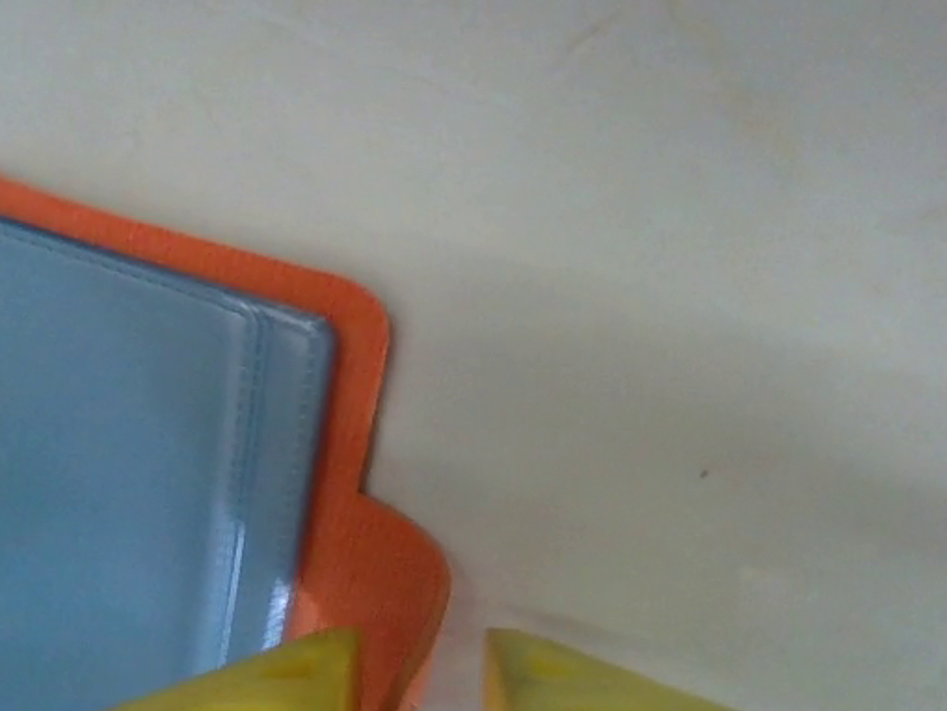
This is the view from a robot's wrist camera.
Q1. I'm aiming for the card holder at column 95, row 421: left or right from here?
A1. left

Q2. gripper pushed 51 mm where it points... still short of the card holder at column 95, row 421?
A2. No.

Q3. If I want the jaws centered on the card holder at column 95, row 421 vertically in the wrist view, how far up or down do I go? In millimeters, please. Digits only. Use signs: + is down.
A3. -24

